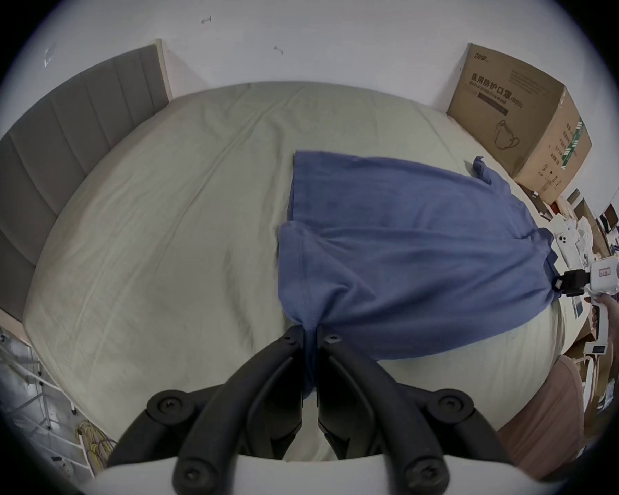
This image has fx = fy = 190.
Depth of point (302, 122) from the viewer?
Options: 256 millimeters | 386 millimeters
386 millimeters
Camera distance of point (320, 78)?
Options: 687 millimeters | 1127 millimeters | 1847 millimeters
687 millimeters
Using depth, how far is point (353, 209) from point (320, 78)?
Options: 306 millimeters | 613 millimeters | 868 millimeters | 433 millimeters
868 millimeters
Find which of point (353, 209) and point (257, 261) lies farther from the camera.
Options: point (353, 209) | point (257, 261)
point (353, 209)
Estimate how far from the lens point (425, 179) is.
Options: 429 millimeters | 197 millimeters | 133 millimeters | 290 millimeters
290 millimeters
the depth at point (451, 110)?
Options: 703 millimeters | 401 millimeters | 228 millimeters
703 millimeters
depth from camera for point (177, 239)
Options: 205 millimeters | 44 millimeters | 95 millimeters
205 millimeters
